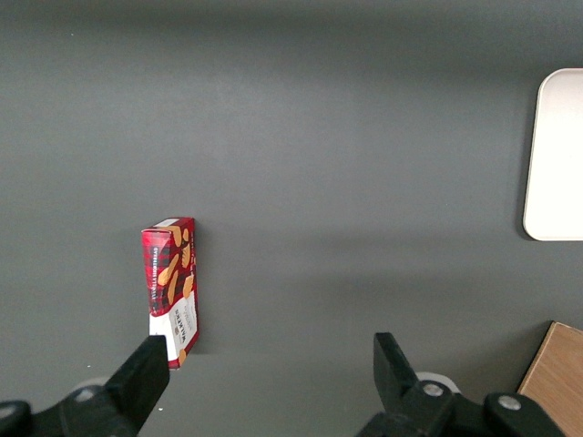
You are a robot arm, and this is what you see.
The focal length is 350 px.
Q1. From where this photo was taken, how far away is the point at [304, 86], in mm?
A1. 513

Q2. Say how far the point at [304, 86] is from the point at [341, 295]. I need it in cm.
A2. 32.4

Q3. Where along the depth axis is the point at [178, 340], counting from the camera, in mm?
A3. 511

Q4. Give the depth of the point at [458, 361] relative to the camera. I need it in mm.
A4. 586

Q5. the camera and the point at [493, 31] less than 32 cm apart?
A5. No.

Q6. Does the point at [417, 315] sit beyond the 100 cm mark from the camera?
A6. No.

